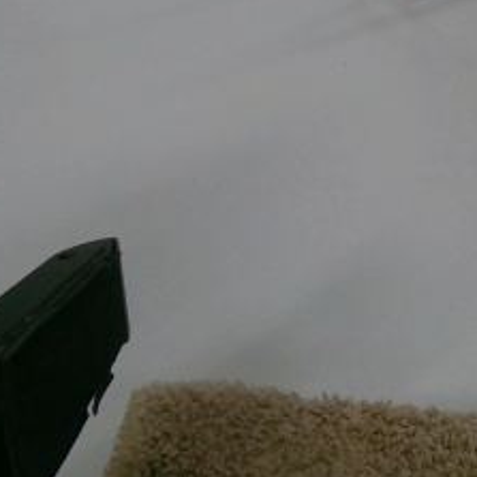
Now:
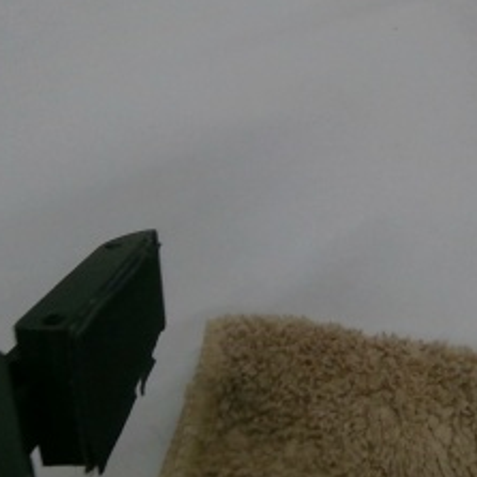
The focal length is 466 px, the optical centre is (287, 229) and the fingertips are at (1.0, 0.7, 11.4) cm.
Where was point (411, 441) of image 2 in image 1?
out of view
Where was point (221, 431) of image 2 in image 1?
out of view
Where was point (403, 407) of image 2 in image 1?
out of view
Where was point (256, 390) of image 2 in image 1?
[178, 472]
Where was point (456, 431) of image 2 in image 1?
out of view
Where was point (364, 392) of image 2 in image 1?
[298, 467]
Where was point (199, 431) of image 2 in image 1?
out of view
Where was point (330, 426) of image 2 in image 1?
out of view
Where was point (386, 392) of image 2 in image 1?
[322, 465]
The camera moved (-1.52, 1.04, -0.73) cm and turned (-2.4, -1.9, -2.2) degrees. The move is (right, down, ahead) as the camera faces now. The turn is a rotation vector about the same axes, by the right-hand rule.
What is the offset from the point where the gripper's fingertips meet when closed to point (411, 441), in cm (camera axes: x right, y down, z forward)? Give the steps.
In image 1: out of view, so can't triangulate
Depth by eye: about 12.3 cm
Right of the camera = (x - centre x) * depth / focal length = (411 - 287) * 12.3 / 466 = 3.3 cm
Down from the camera = (y - centre y) * depth / focal length = (441 - 229) * 12.3 / 466 = 5.6 cm
Offset = (right, down, depth) - fingertips = (3.3, 5.6, 12.3) - (1.0, 0.7, 11.4) = (2.3, 4.9, 0.9) cm
Between the fingers? no
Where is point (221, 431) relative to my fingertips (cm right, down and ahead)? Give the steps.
In image 1: out of view, so can't triangulate
Depth by eye: about 12.3 cm
Right of the camera = (x - centre x) * depth / focal length = (221 - 287) * 12.3 / 466 = -1.7 cm
Down from the camera = (y - centre y) * depth / focal length = (431 - 229) * 12.3 / 466 = 5.3 cm
Offset = (right, down, depth) - fingertips = (-1.7, 5.3, 12.3) - (1.0, 0.7, 11.4) = (-2.7, 4.6, 0.9) cm
Between the fingers? no
